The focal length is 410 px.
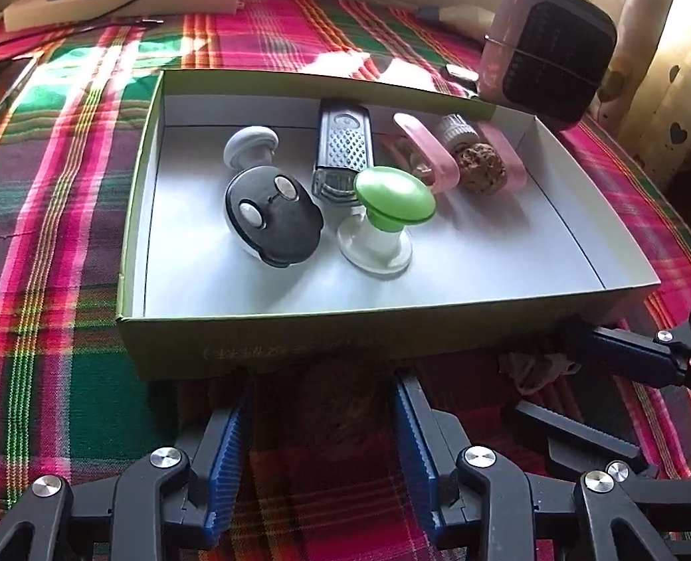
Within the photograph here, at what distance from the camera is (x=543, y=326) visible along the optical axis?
154 mm

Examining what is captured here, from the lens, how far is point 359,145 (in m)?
0.181

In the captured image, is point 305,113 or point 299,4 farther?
point 299,4

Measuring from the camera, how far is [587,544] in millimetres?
53

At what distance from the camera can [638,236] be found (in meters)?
0.269

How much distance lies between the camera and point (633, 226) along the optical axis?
0.277 m

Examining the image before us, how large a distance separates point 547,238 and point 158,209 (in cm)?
20.5

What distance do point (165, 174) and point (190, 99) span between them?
0.046 m

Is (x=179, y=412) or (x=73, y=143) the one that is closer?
(x=179, y=412)

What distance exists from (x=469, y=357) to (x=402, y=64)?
0.278 m

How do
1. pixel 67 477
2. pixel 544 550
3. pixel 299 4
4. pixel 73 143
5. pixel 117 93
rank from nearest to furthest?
pixel 67 477, pixel 544 550, pixel 73 143, pixel 117 93, pixel 299 4

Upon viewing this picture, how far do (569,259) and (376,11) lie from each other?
0.424m

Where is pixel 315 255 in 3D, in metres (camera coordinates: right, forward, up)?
(-0.012, 0.164, 0.010)

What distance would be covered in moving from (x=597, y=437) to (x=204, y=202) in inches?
6.85

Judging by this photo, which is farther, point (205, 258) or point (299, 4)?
point (299, 4)

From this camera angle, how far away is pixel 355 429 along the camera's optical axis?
0.113m

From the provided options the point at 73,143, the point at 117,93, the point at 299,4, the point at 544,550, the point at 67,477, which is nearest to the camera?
the point at 67,477

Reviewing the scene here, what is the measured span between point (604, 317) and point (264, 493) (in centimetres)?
17.1

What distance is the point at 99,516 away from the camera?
6.1 cm

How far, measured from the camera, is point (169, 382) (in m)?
0.119

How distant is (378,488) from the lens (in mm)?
117

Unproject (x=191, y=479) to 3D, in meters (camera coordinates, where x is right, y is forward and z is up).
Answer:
(-0.031, 0.073, -0.041)

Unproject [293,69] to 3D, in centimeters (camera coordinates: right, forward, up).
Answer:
(-3.6, 26.8, 15.3)
